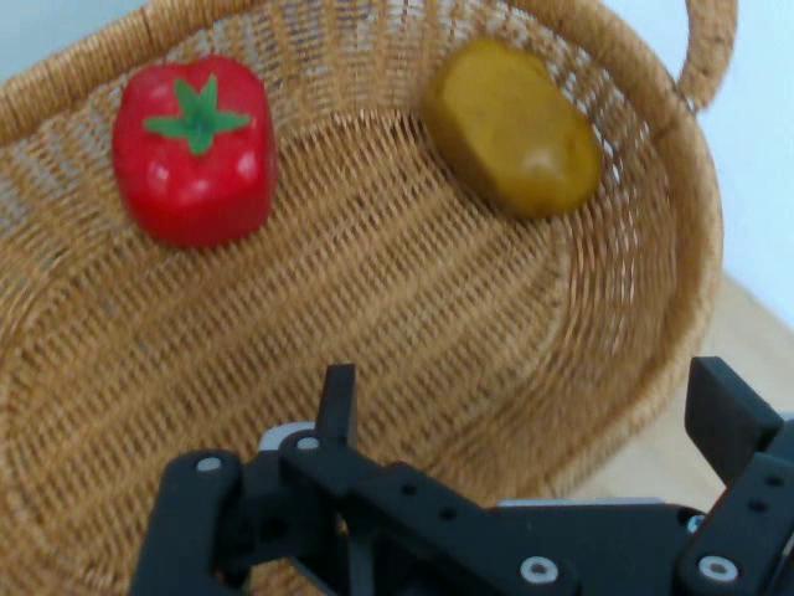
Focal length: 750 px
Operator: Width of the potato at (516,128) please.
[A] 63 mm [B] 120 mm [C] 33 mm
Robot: A
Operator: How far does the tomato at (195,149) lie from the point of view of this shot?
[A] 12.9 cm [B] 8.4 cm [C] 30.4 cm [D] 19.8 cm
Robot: C
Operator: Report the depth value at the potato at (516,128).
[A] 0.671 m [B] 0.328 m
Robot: B
